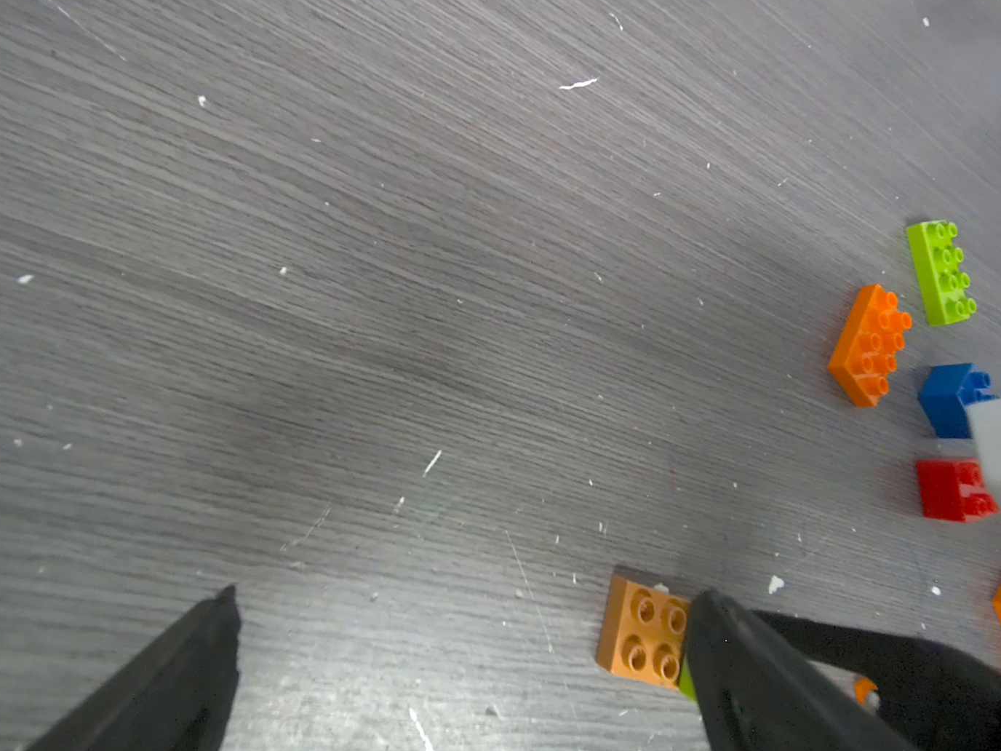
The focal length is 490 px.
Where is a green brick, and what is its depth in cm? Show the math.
Position in the image: (949, 306)
Edge pixels: (930, 222), (955, 322)
Span in pixels = sqrt((955 - 930)**2 + (322 - 222)**2) = 103 px
Physical span ~ 6.3 cm
Depth = focal length * physical span / span in pixels = 490 * 6.3 / 103 = 30.0 cm
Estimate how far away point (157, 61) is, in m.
0.158
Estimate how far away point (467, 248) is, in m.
0.194
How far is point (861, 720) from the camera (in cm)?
6.0
